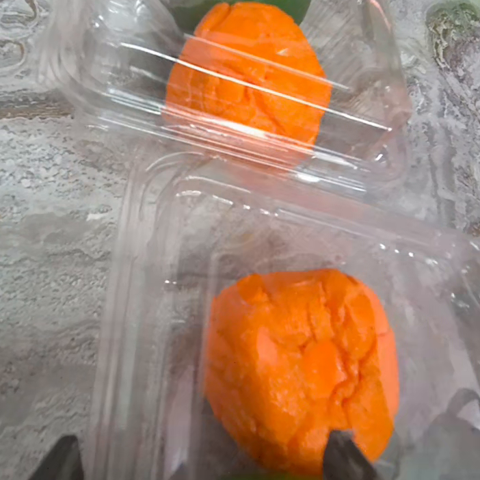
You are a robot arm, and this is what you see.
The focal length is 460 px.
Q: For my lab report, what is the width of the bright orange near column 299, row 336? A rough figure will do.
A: Roughly 0.06 metres.
